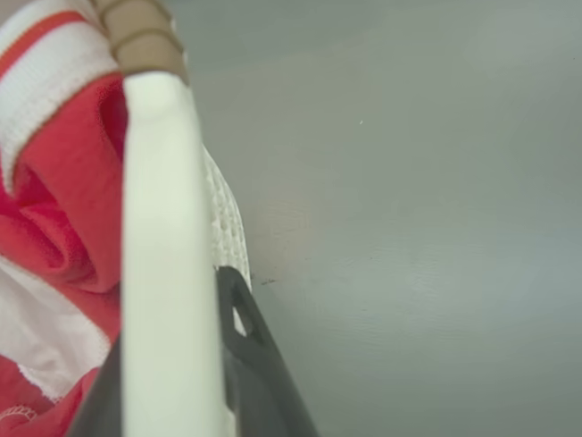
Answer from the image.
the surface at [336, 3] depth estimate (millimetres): 451
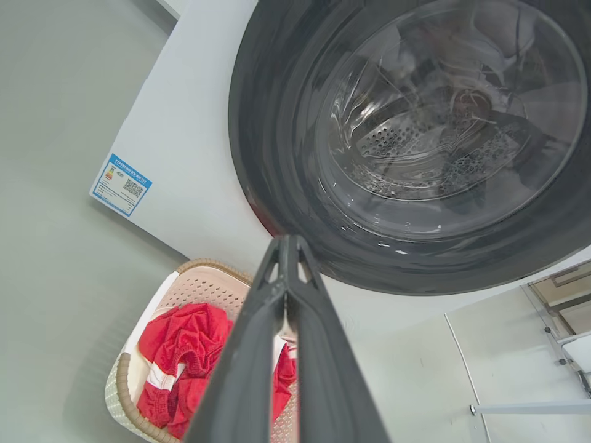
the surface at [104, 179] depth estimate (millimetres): 499
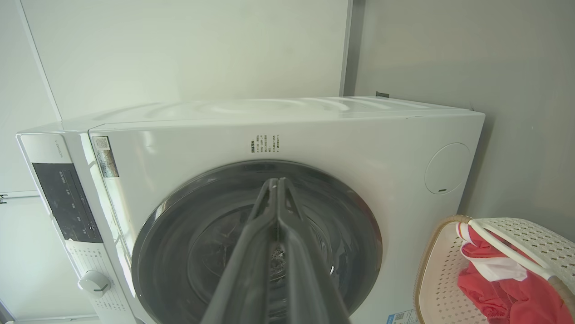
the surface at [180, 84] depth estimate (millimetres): 901
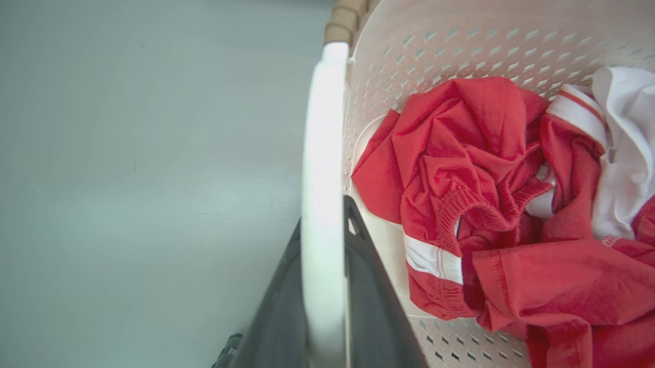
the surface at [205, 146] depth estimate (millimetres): 341
